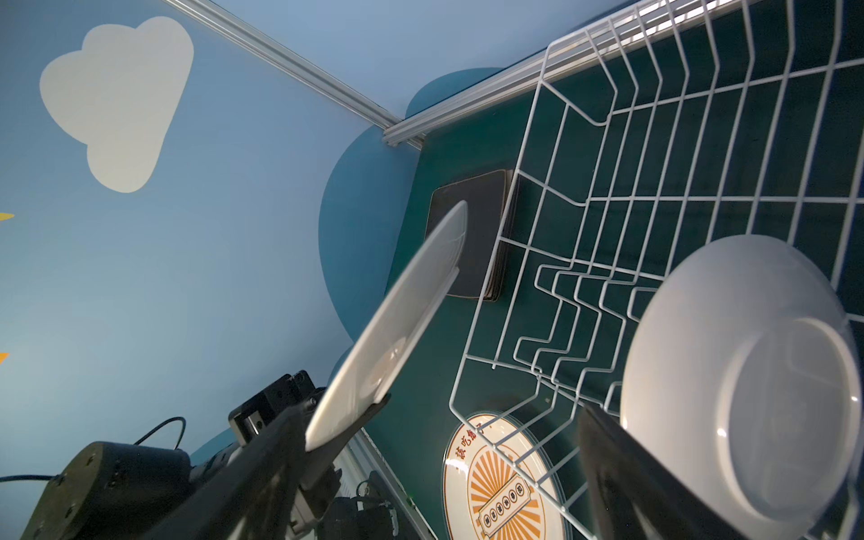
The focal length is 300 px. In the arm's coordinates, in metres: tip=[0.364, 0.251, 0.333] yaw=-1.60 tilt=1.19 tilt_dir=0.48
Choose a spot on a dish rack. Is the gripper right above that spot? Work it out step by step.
Dish rack: at (703, 141)
Going straight down, the gripper lands at: (693, 415)
Gap right in the picture ≈ 0.088 m
Gap up in the picture ≈ 0.234 m
Picture right, in the arm's axes = (cos(yaw), sin(yaw)) = (cos(-1.60), sin(-1.60)) = (-0.029, -1.000)
Picture up, in the arm's axes = (-sin(yaw), cos(yaw)) = (1.000, -0.029)
Move = gap right · picture right + gap up · picture up = 0.088 · (-0.029, -1.000) + 0.234 · (1.000, -0.029) = (0.231, -0.095) m
Goal = tip + move = (0.364, 0.251) + (0.231, -0.095) = (0.595, 0.156) m
Length of the move = √(0.231² + (-0.095)²) = 0.250 m
Lined up (within 0.02 m)? 0.250 ≥ 0.02, so no
